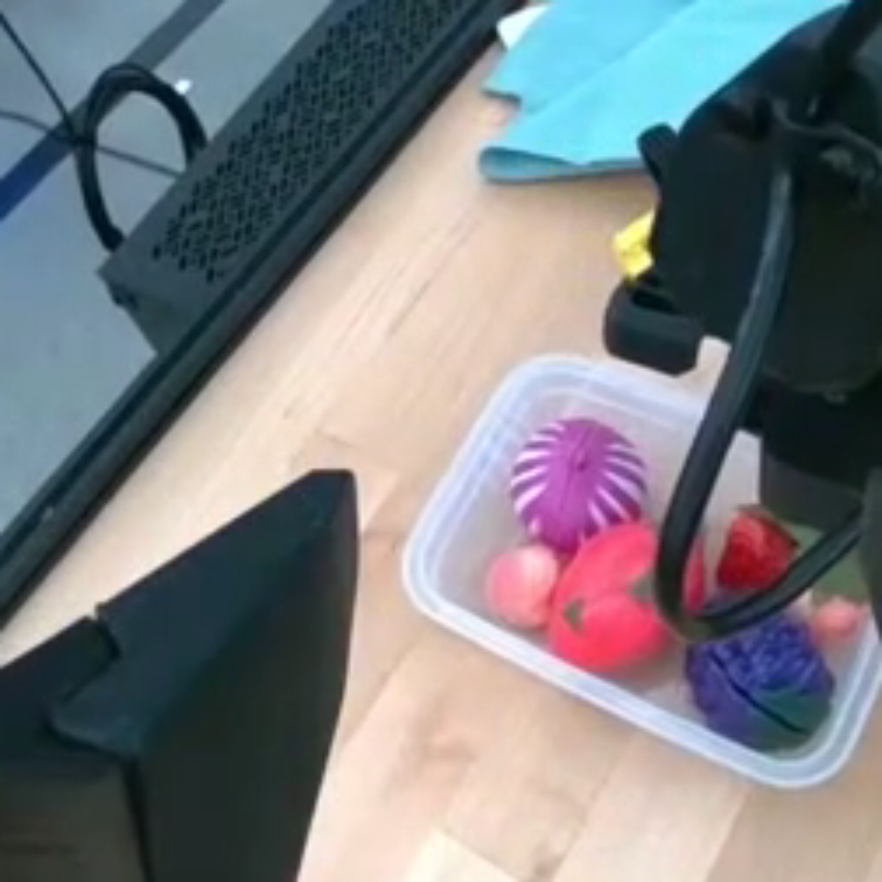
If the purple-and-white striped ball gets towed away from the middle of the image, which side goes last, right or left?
left

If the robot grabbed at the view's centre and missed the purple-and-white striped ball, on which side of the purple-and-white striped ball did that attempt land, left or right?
left

